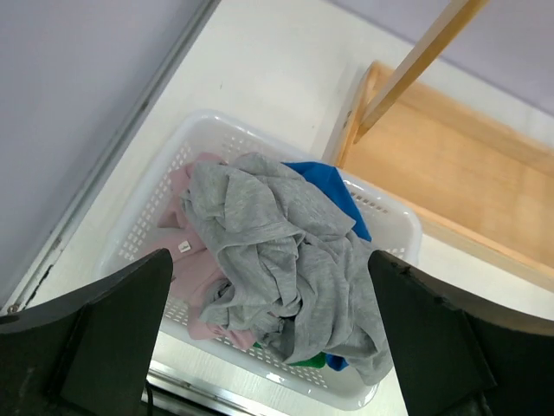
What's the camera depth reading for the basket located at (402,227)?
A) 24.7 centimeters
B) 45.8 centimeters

B)

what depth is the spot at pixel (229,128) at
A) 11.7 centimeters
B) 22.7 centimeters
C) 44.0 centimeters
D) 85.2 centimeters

C)

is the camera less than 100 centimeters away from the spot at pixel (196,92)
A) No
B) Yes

B)

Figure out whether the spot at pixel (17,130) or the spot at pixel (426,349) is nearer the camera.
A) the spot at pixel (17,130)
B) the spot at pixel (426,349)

B)

